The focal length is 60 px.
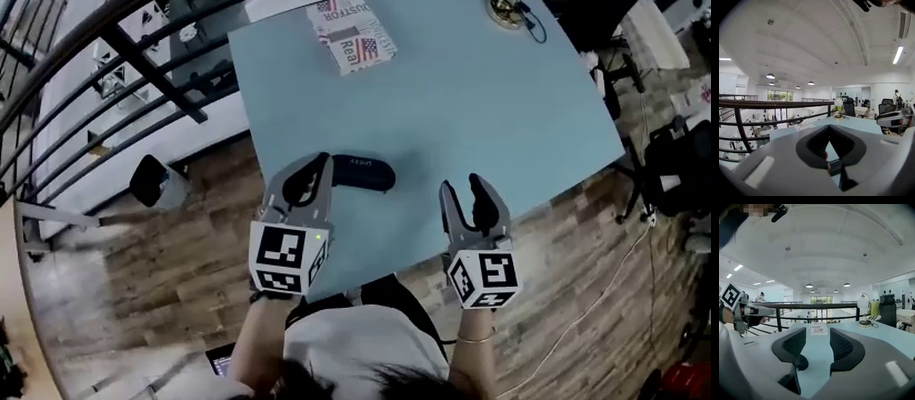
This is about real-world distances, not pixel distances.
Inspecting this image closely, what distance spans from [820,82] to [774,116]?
19.182 feet

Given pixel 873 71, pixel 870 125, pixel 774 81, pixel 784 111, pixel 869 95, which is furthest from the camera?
pixel 784 111

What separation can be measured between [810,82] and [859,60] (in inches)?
153.74

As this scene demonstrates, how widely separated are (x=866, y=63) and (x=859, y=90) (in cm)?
224.1

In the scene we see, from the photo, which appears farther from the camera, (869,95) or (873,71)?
(869,95)

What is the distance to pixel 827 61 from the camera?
3.409 m

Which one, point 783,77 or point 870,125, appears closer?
point 870,125

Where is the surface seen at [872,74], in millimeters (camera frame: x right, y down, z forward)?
(3274, -1414, 2318)

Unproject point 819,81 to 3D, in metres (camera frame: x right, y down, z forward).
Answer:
(0.181, -1.615, 5.447)

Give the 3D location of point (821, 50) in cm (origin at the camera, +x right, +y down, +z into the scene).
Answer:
(14.5, -254.2, 253.5)

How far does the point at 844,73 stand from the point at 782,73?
512.4 cm

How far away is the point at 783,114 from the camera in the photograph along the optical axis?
625.6 cm

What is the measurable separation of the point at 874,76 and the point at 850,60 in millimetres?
1832

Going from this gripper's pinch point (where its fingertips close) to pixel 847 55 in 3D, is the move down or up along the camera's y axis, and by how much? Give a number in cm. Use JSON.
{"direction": "up", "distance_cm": 247.8}

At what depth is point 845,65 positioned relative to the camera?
140.03 inches

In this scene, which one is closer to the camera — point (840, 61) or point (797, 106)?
point (797, 106)

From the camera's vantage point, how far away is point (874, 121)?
0.575 meters

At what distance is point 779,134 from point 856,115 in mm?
2013

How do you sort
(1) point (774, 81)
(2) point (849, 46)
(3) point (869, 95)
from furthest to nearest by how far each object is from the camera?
1. (1) point (774, 81)
2. (3) point (869, 95)
3. (2) point (849, 46)

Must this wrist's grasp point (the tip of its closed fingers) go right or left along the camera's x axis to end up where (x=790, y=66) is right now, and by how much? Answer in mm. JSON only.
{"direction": "left", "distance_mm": 2065}

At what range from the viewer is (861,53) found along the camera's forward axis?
1.801 meters

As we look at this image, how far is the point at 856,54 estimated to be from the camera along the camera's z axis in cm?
219.5

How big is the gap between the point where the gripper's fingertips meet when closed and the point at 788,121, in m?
0.721

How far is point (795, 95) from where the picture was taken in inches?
241.26

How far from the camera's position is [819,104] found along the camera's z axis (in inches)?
37.44

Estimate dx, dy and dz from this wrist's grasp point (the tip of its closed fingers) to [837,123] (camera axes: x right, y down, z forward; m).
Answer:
(0.232, 0.292, 0.575)

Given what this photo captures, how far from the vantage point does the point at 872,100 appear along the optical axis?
121.45 inches
